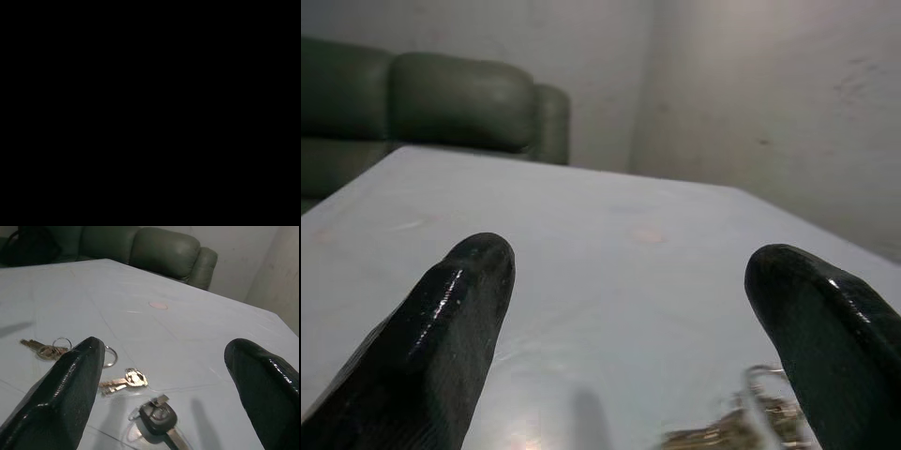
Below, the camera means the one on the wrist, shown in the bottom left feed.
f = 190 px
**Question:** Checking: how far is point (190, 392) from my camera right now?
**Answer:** About 223mm.

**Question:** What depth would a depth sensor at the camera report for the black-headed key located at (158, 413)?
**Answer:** About 176mm.

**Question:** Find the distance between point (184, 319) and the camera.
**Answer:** About 430mm.

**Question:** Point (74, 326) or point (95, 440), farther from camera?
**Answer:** Point (74, 326).

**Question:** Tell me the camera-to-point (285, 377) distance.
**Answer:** About 64mm.

